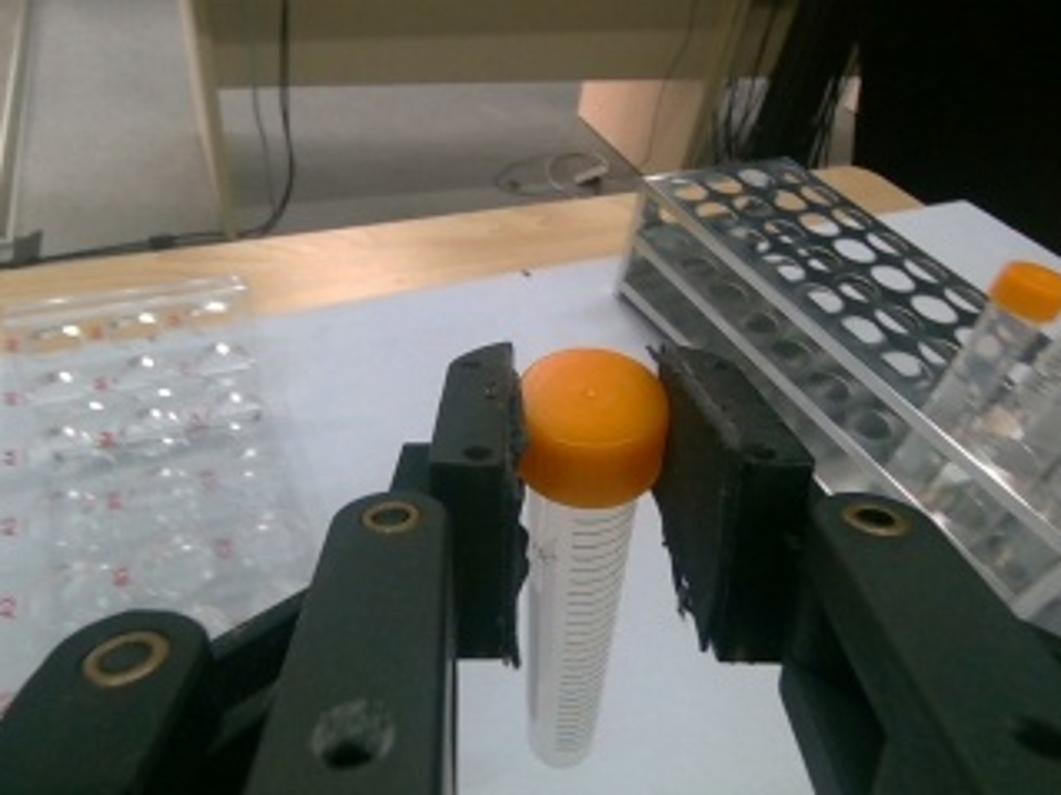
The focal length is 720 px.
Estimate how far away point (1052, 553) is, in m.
0.228
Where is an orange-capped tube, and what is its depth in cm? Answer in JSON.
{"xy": [593, 394], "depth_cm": 9.5}
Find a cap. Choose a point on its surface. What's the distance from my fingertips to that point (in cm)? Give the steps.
Where the fingertips would meet: pixel (575, 408), depth ≈ 11.2 cm
Cap: pixel (1029, 291), depth ≈ 22.4 cm
Forward = object depth - fingertip depth = 22.4 - 11.2 = 11.2 cm
Right of the fingertips ≈ 15.2 cm
Down from the fingertips ≈ -3.5 cm
Total distance = √(forward² + right² + down²) = √(11.2² + 15.2² + (-3.5)²) = 19.2 cm
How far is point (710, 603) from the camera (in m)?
0.083
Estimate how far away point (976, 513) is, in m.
0.255
